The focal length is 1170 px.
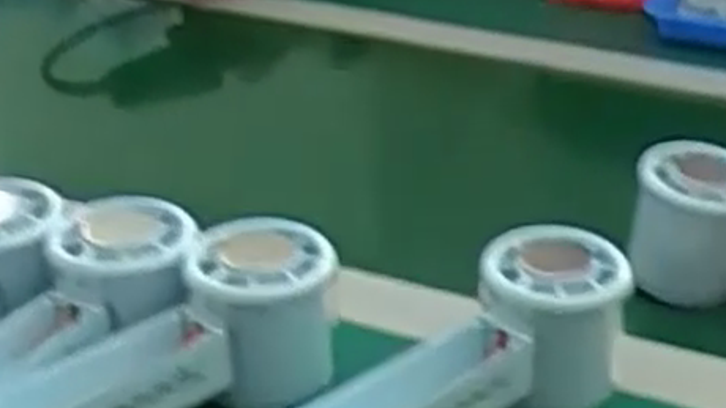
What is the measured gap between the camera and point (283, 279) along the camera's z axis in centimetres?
44.5

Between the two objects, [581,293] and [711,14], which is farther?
[711,14]

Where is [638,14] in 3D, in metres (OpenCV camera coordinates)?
(0.215, -0.148, 0.894)

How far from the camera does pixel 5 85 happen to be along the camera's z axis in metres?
1.31

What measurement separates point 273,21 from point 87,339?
0.49 m

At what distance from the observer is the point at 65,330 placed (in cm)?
46.3

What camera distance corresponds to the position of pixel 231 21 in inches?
36.68

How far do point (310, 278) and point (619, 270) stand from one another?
0.396 ft

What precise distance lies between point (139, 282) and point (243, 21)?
496 mm

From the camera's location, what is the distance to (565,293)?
0.43 meters

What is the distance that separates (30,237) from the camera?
19.12 inches

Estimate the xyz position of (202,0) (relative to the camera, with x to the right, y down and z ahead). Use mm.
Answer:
(-123, -158, 926)

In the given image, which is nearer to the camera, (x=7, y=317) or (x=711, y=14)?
(x=7, y=317)

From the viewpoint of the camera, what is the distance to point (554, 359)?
44.5 centimetres

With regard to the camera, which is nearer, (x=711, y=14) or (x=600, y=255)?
(x=600, y=255)

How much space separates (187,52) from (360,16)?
0.499 feet

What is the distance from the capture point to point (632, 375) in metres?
0.50

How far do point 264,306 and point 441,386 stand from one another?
7.6 centimetres

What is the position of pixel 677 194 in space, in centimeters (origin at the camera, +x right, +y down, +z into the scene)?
(14.3, -0.4, 52.1)

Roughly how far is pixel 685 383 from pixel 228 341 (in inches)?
7.67

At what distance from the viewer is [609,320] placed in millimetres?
437
